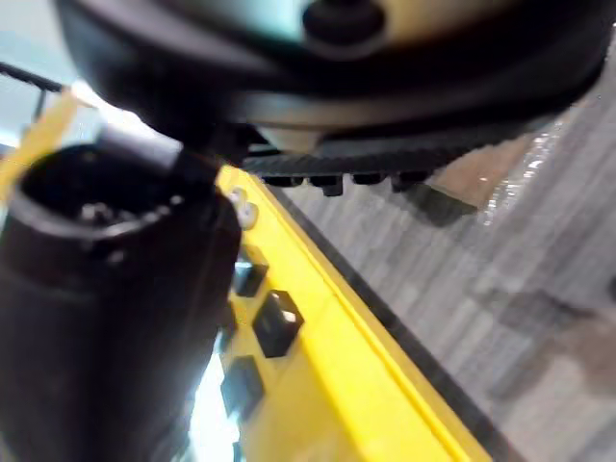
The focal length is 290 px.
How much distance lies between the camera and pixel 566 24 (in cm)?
3.5

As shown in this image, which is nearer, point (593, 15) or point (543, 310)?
point (593, 15)

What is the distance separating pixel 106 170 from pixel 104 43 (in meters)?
0.019

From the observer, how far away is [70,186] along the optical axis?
4.6 centimetres

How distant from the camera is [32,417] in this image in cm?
4.6

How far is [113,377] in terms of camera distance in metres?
0.048

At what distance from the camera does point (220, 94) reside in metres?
0.041

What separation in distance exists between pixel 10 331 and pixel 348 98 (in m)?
0.062

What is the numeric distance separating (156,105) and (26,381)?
4.8 cm

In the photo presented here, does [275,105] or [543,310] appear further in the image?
[543,310]

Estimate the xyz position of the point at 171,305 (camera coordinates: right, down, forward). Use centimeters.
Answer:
(-2.5, 1.2, 5.1)

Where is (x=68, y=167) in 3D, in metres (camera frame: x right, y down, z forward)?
(-0.039, -0.011, 0.046)

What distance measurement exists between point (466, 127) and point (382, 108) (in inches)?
0.57

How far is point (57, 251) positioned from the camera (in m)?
0.041

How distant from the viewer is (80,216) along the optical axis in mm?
46

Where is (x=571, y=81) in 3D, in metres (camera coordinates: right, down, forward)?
(0.038, -0.023, 0.042)

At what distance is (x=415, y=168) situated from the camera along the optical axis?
6.2cm

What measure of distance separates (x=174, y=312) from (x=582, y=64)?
89 mm

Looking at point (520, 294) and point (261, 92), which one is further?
point (520, 294)

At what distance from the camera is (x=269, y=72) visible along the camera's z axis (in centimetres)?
3.9
